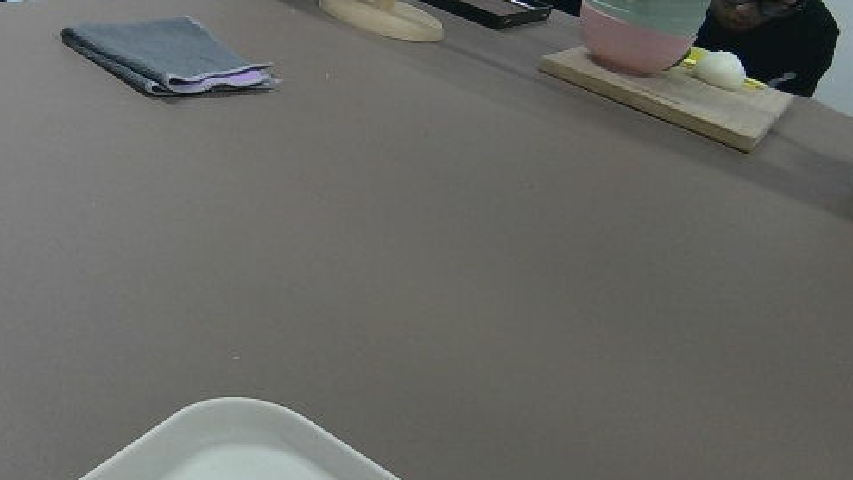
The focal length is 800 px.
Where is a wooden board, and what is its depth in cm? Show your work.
Location: (734, 118)
Endpoints: (538, 68), (772, 123)
Span in the image = √((772 - 538)² + (123 - 68)²) = 240 px
Real span ≈ 25.9 cm
Distance = focal length · real span / span in the image = 800 · 25.9 / 240 = 86.3 cm
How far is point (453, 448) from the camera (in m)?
0.32
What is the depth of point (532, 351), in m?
0.39
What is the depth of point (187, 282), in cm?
37.2
